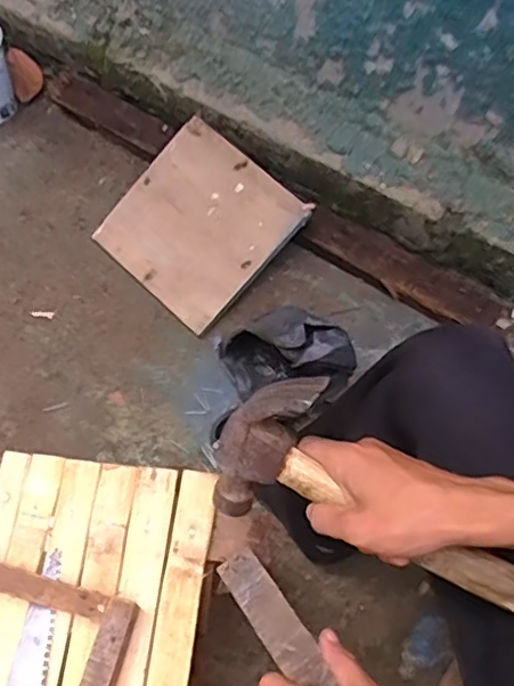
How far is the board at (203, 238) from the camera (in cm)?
100.2
